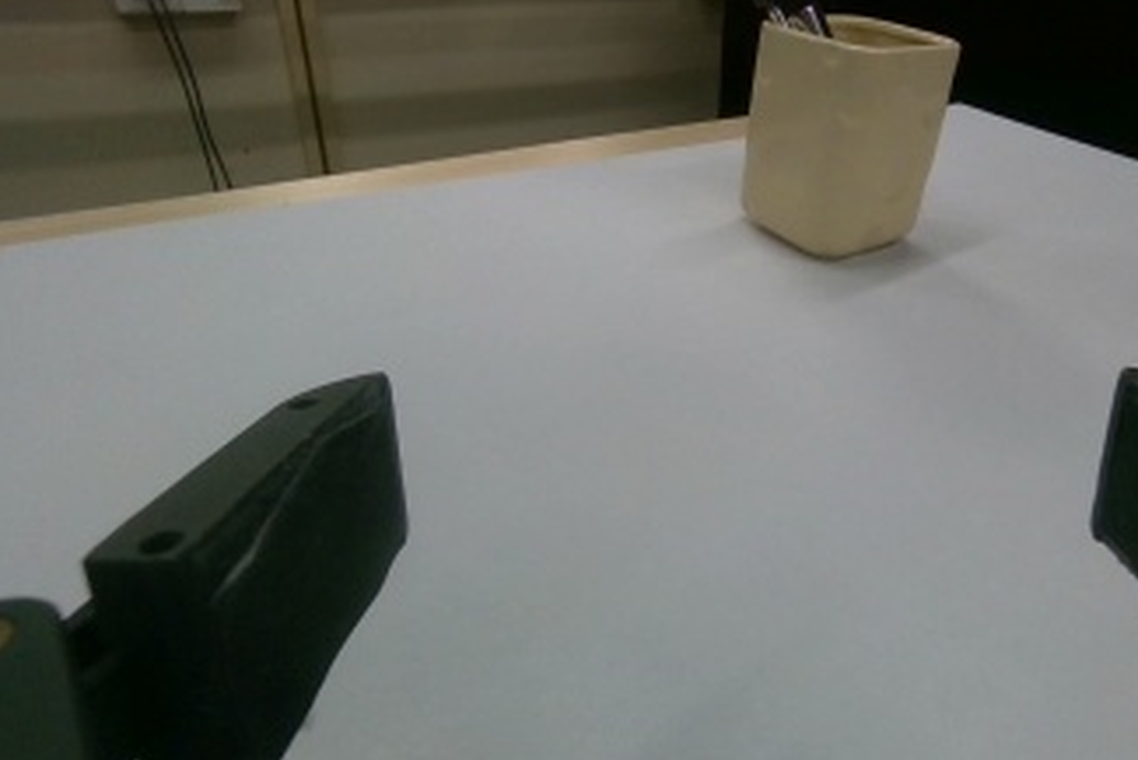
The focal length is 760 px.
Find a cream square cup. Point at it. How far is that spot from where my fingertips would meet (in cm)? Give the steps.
Where the fingertips would meet: at (738, 405), depth ≈ 11.4 cm
Cream square cup: at (849, 99), depth ≈ 35.6 cm
Forward = object depth - fingertip depth = 35.6 - 11.4 = 24.2 cm
Right of the fingertips ≈ 7.3 cm
Down from the fingertips ≈ -12.7 cm
Distance = sqrt(forward^2 + right^2 + down^2) = sqrt(24.2^2 + 7.3^2 + (-12.7)^2) = 28.3 cm
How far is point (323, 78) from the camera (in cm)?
138.6
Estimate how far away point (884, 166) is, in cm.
38.2
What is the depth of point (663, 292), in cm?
36.4
